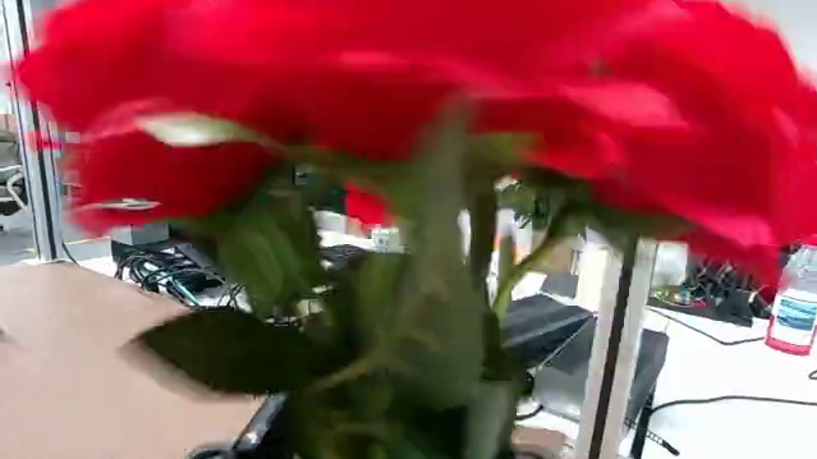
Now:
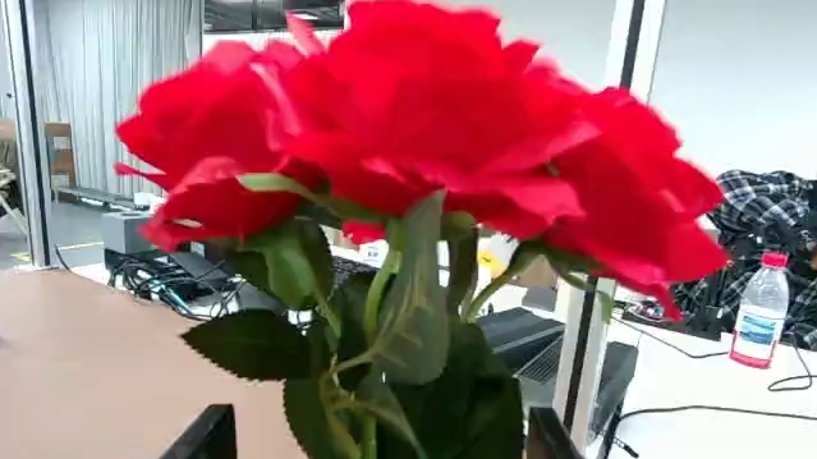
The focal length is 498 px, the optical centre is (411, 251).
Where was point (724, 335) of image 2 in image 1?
[756, 321]
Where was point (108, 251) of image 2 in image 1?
[114, 243]
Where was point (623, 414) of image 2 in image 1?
[655, 406]
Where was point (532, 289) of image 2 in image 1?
[551, 275]
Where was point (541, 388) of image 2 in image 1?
[569, 379]
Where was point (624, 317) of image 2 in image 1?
[651, 303]
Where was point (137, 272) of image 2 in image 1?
[144, 265]
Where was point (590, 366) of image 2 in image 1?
[625, 356]
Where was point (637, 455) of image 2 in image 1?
[677, 452]
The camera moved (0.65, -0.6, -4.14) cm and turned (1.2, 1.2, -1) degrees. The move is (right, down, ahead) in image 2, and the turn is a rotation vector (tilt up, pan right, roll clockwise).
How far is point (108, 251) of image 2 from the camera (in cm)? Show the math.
Same point in image 1: (114, 243)
Lens distortion: small
With the camera's turn undone = (114, 243) rotated by (-1.2, -1.2, 1) degrees = (100, 248)
Parallax in x = 100 - 108 = -8 px, too small to triangulate
Depth by eye ≈ 116.2 cm
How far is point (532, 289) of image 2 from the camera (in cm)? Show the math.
Same point in image 1: (551, 275)
Lens distortion: small
With the camera's turn undone = (551, 275) rotated by (-1.2, -1.2, 1) degrees = (539, 288)
Parallax in x = 539 - 532 = 7 px, too small to triangulate
Depth by eye ≈ 128.3 cm
